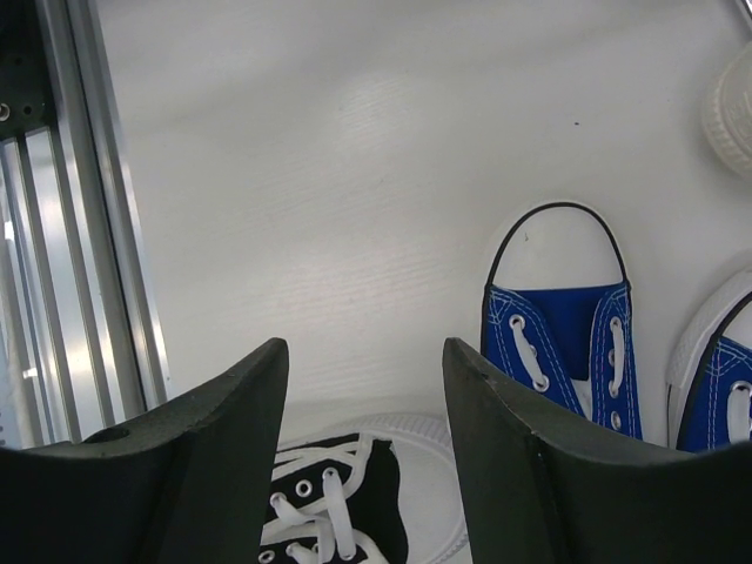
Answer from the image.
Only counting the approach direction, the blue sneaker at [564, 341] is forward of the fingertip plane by 5.5 centimeters.
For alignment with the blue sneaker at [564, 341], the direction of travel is right.
